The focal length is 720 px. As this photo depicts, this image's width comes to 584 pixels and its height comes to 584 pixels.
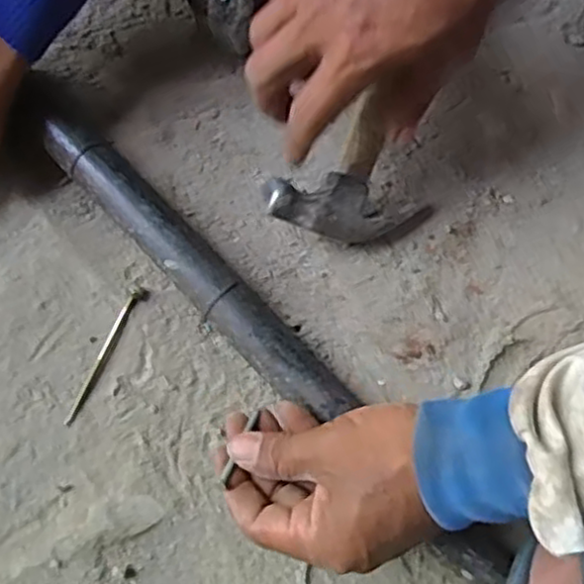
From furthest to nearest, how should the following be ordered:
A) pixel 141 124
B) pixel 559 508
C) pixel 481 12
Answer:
1. pixel 141 124
2. pixel 481 12
3. pixel 559 508

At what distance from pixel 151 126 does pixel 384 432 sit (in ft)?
0.86

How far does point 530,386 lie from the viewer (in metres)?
0.31

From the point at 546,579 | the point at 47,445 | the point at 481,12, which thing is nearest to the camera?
the point at 481,12

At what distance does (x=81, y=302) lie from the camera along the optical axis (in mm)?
450

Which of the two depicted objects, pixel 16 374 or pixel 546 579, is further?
pixel 16 374

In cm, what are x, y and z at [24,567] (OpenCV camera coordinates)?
(-15.5, 16.0, 41.7)

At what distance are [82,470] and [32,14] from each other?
266mm

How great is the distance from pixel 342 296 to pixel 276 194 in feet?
0.27

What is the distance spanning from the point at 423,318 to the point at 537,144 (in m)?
0.15

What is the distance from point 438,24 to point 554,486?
0.21 meters

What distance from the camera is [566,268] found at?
47.6 centimetres

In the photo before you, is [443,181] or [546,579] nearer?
[546,579]

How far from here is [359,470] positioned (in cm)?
33.9

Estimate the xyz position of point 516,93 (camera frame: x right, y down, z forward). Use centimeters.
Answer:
(15.5, -13.8, 49.8)

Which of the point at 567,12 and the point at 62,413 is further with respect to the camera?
the point at 567,12

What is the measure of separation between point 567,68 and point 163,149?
0.29 m

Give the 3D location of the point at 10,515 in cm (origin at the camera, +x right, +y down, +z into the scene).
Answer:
(-16.7, 13.2, 42.5)

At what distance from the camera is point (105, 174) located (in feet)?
1.43

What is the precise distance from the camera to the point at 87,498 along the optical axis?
0.42 m

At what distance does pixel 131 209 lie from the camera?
1.417ft

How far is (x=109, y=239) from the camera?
1.509 feet

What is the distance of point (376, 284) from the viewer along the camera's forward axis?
18.20 inches
